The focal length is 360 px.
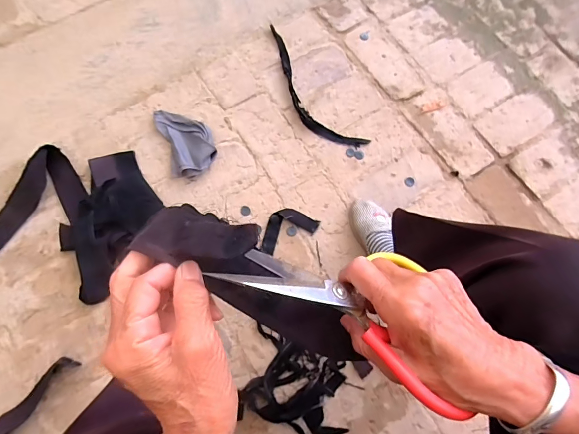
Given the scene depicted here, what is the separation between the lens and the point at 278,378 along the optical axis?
2.238 ft

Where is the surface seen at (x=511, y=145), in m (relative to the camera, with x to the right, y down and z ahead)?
(0.519, -0.167, 0.839)

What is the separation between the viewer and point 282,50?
0.900m

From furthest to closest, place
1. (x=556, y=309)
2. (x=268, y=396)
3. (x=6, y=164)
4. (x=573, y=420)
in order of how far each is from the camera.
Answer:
(x=6, y=164)
(x=268, y=396)
(x=556, y=309)
(x=573, y=420)

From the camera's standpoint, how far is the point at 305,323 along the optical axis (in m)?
0.302

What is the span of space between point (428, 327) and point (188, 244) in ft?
0.550

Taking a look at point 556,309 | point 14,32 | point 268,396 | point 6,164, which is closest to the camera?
point 556,309

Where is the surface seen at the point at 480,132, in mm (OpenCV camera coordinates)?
(456, -203, 855)

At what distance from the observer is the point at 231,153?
2.675 ft

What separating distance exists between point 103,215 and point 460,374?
0.699 m

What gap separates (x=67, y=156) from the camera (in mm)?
794

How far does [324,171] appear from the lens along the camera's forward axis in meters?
0.811

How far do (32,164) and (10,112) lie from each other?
0.617 ft

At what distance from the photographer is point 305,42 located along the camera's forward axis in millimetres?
908

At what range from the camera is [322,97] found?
864 mm

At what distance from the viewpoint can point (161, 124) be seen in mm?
816

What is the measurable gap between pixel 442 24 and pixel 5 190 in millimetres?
1141

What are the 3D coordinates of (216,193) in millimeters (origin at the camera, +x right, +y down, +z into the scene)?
(-162, -52, 788)

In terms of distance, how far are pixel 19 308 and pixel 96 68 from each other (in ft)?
1.893

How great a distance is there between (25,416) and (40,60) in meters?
0.792

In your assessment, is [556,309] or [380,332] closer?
[380,332]

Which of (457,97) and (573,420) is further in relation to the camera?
(457,97)

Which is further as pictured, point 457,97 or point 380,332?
point 457,97
